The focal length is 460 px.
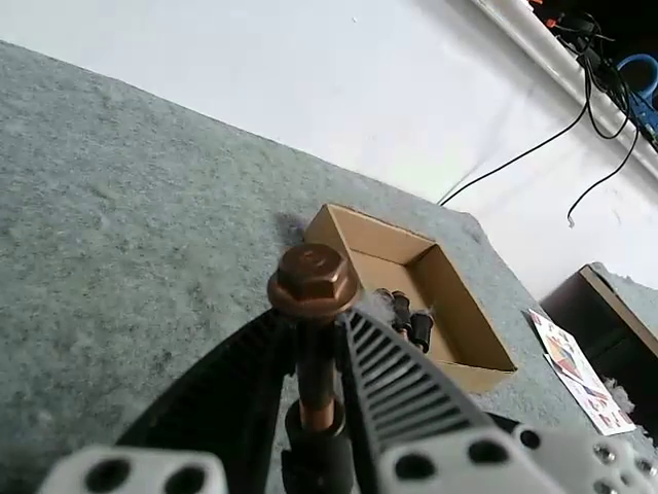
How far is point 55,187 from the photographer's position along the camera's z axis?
28.1 cm

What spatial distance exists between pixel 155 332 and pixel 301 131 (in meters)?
0.36

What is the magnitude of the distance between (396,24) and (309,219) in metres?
0.24

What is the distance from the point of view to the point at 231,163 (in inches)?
17.19

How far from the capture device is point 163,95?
44.9cm

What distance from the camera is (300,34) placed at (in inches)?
18.36

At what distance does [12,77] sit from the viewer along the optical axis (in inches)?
13.17

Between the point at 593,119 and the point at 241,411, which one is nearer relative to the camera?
the point at 241,411

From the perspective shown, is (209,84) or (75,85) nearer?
(75,85)

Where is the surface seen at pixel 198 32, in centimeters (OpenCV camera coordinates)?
(-11.9, -19.6, 42.5)

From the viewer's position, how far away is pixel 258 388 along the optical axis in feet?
0.32

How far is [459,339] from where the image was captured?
0.43 metres

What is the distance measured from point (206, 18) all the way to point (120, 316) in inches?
11.78

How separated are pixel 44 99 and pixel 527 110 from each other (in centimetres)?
62.2

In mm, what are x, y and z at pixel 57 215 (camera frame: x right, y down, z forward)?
(-156, -18, 266)

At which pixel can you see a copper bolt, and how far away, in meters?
[312, 279], 0.111 meters

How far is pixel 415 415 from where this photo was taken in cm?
8.7
